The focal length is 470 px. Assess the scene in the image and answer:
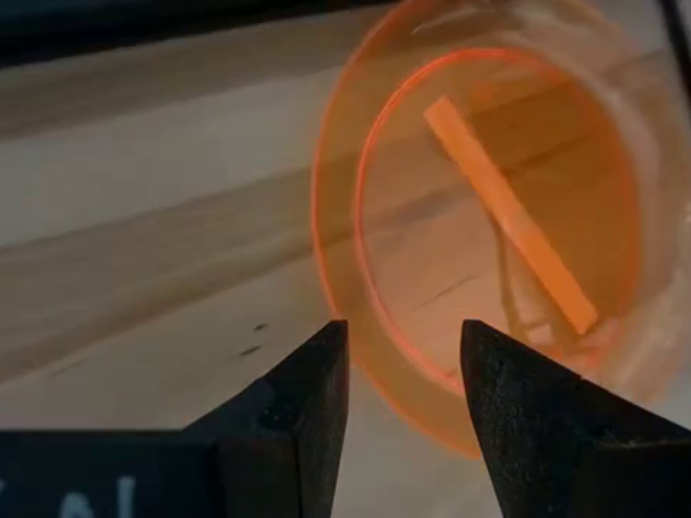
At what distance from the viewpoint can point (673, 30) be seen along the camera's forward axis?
19.5 cm

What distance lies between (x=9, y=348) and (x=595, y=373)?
18.1 centimetres

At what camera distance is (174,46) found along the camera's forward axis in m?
0.122

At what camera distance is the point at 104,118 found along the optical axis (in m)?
0.115

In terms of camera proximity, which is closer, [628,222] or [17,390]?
[17,390]

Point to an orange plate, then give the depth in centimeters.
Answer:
[510, 216], 15.8 centimeters

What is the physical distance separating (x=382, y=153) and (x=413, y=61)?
0.108ft

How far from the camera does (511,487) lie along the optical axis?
0.077 m

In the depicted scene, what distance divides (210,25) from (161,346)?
84 millimetres

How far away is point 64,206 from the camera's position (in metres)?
0.111

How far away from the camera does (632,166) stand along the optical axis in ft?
0.595

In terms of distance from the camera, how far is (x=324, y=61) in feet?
0.448

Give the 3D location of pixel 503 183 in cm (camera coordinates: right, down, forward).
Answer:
(5.4, -2.6, 15.8)

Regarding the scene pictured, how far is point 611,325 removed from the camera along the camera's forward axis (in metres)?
0.172

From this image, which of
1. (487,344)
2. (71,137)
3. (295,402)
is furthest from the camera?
(71,137)

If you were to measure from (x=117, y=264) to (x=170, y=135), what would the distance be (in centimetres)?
3.5

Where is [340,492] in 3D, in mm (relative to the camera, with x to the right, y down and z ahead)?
(-1, 66, 131)

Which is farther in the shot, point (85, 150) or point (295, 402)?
point (85, 150)
